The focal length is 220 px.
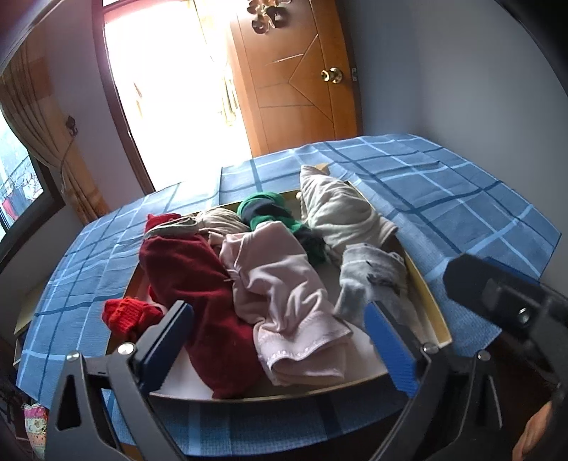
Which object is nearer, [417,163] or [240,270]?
[240,270]

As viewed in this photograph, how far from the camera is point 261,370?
0.427 ft

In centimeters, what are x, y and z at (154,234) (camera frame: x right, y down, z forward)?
(-10.2, -0.7, 15.8)

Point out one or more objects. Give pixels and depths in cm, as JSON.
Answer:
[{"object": "pink garment", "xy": [284, 301], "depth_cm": 15.2}, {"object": "blue checked bed cover", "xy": [444, 184], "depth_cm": 30.5}, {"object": "drawer", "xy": [431, 301], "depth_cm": 13.8}, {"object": "dark red knit", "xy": [188, 280], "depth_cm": 14.6}, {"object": "cream garment", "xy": [341, 212], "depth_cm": 20.1}]

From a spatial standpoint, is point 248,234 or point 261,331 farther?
point 248,234

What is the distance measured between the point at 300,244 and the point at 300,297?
54 millimetres

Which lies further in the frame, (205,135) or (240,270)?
(205,135)

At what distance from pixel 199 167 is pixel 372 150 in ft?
7.00

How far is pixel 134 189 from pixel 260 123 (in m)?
0.85

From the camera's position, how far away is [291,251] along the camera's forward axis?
0.18 metres

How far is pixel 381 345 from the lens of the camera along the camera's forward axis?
0.281 ft

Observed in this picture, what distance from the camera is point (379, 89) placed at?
0.59m

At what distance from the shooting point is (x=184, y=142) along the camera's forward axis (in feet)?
7.05

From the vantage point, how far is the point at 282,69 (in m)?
0.77

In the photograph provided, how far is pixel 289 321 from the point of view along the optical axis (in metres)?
0.14

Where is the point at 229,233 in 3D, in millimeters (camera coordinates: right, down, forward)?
(-48, -9, 211)

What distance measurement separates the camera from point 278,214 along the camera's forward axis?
0.24 m

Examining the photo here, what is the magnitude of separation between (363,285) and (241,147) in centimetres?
259.2
